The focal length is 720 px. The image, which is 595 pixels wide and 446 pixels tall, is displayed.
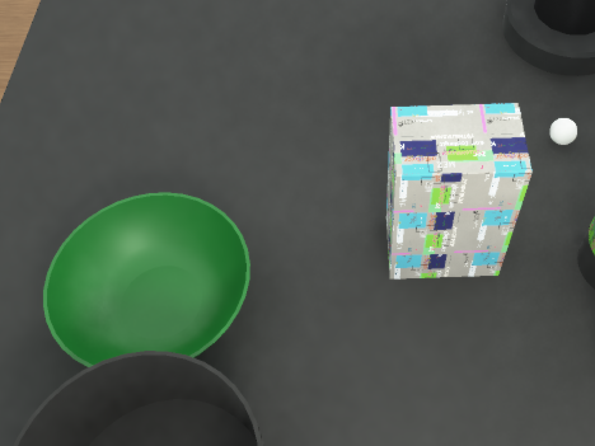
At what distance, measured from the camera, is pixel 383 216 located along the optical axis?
680mm

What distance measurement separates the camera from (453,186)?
1.695ft

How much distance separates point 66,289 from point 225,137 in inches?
8.72

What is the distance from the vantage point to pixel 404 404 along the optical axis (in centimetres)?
58.3

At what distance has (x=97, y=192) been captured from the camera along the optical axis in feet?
2.37

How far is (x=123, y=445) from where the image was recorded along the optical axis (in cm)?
58.4

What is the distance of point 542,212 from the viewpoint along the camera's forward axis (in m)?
0.67

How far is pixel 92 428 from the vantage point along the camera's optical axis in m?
0.58

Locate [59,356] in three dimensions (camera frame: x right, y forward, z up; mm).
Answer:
(-202, 634, -113)

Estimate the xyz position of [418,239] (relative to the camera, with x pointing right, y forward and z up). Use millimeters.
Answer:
(100, 583, -14)

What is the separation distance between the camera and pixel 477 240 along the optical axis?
58.3 cm

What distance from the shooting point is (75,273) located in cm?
64.0

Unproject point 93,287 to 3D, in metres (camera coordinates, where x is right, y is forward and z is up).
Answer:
(-0.178, 0.648, -0.056)
